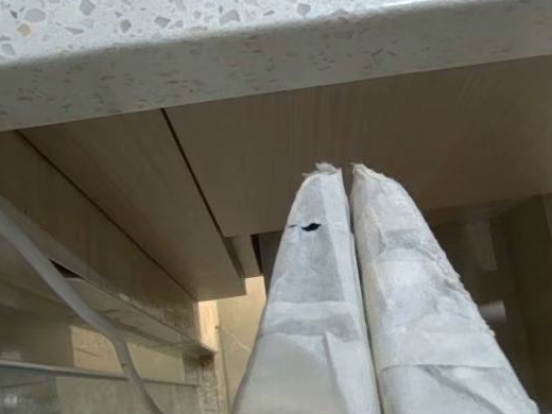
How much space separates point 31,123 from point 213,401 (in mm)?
730

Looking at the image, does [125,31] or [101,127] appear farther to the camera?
[101,127]

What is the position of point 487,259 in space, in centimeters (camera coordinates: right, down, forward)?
(21.5, 5.6, 69.9)

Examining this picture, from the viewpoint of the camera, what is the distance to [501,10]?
0.561 ft

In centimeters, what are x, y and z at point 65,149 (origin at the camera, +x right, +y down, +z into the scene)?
(-8.9, -2.3, 28.7)

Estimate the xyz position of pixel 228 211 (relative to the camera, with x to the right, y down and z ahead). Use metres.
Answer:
(-0.031, 0.005, 0.424)

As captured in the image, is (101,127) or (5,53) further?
(101,127)

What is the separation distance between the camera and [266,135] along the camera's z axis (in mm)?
306

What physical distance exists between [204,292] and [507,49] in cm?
56.1

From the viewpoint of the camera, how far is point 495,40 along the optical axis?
185 millimetres

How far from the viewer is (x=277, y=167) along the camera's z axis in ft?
1.152

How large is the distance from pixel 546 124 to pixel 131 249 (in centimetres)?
26.1

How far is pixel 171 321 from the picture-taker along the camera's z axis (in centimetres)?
56.0

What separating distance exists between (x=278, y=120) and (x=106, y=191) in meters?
0.106

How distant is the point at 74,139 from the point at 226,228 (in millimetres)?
199

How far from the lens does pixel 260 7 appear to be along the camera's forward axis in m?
0.167

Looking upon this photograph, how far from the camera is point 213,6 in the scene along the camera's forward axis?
6.58 inches

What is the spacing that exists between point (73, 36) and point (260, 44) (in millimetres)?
45

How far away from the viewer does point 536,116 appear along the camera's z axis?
329 mm

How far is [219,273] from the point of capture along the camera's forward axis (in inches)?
24.44

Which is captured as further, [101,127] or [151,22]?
[101,127]
